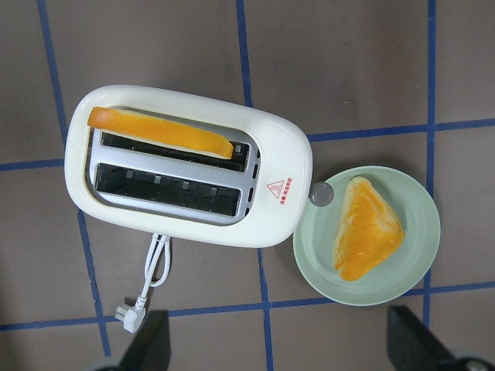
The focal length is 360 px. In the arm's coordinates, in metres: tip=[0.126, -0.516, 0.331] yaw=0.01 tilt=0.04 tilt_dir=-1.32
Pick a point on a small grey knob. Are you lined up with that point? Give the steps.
Small grey knob: pixel (320, 191)
Spot straight below the gripper: (260, 220)
Error right in the image: about 0.058 m
Error up in the image: about 0.022 m
Image right, in the arm's axes = (cos(yaw), sin(yaw)) = (cos(0.01), sin(0.01)) = (1.000, 0.010)
Image up, in the arm's axes = (-sin(yaw), cos(yaw)) = (-0.010, 1.000)
Move = error right * image right + error up * image up = 0.058 * (1.000, 0.010) + 0.022 * (-0.010, 1.000) = (0.058, 0.023) m
New position = tip + move = (0.126, -0.516) + (0.058, 0.023) = (0.184, -0.493) m
Length of the move = sqrt(0.058^2 + 0.023^2) = 0.062 m
Lined up (within 0.02 m)? 0.062 >= 0.02, so no
